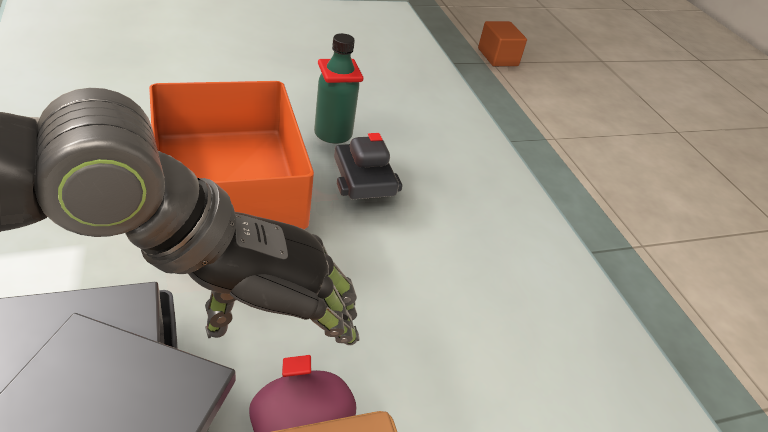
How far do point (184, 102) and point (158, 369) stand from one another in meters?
0.461

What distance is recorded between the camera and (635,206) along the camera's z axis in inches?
86.27

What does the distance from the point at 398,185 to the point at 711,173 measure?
2008 mm

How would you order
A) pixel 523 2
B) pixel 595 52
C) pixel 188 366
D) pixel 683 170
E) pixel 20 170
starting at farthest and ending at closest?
1. pixel 523 2
2. pixel 595 52
3. pixel 683 170
4. pixel 188 366
5. pixel 20 170

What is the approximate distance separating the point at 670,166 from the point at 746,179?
1.001 feet

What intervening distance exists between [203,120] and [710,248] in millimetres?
1806

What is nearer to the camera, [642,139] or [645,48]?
[642,139]

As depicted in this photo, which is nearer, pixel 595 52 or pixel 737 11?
pixel 595 52

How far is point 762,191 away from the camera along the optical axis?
2.385 metres

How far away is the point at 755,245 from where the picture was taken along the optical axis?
6.972ft

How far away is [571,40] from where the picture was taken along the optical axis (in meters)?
3.181

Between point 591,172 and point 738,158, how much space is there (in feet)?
2.359

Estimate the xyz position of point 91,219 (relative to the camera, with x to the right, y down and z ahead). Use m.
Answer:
(-0.159, 0.002, 0.339)

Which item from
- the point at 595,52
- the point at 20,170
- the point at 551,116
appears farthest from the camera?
the point at 595,52

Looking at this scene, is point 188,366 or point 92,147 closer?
point 92,147

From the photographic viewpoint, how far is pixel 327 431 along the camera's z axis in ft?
1.444

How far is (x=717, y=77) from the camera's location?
3106 mm

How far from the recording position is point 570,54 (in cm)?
305.4

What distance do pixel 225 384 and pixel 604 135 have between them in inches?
90.61

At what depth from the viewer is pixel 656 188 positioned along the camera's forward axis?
2294 mm

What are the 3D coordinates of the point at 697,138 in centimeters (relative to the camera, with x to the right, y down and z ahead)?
(131.3, -32.5, 261.7)

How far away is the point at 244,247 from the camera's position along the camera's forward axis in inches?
16.35

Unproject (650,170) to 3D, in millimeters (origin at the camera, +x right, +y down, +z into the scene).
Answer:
(1015, -173, 2379)
